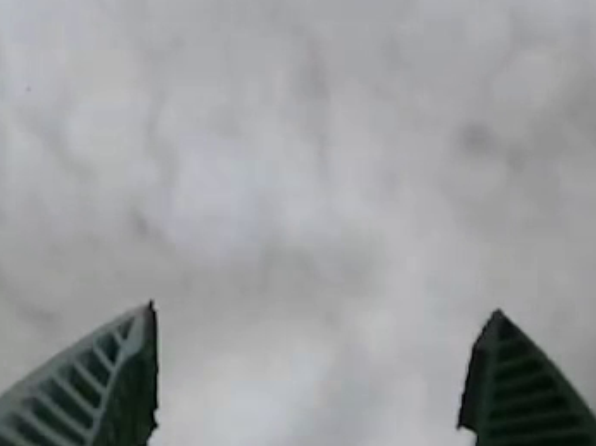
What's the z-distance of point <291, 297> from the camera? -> Somewhere near 14.0 cm.
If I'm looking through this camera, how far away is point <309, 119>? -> Its depth is about 13.6 cm.
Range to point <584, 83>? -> Maybe 13.6 cm.
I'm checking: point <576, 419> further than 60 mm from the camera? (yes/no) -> yes
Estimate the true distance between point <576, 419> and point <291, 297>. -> They're about 5.3 cm apart.
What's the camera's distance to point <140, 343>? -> Looks like 11.5 cm.
